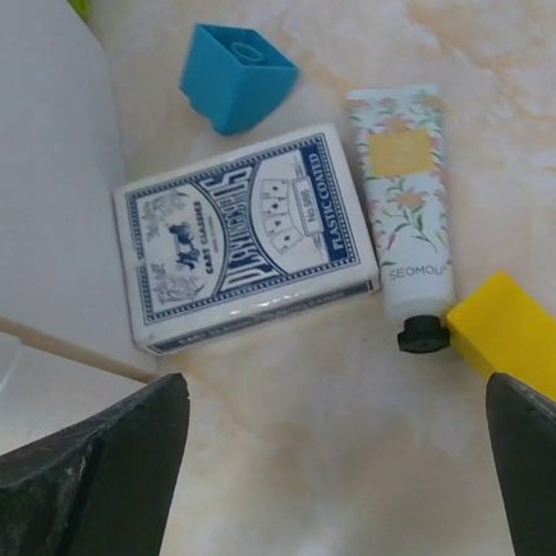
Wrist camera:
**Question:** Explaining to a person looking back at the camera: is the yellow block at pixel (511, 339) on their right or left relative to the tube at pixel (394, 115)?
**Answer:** left

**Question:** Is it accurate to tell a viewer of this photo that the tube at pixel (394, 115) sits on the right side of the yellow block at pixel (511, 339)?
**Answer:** no

